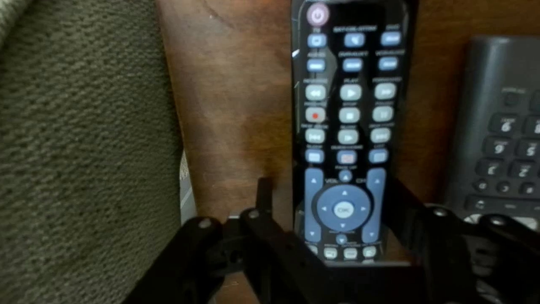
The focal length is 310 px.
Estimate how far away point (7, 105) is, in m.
0.09
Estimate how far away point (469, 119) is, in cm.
13.5
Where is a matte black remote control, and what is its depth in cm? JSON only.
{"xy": [351, 34], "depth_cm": 11.8}
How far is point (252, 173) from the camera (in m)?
0.18
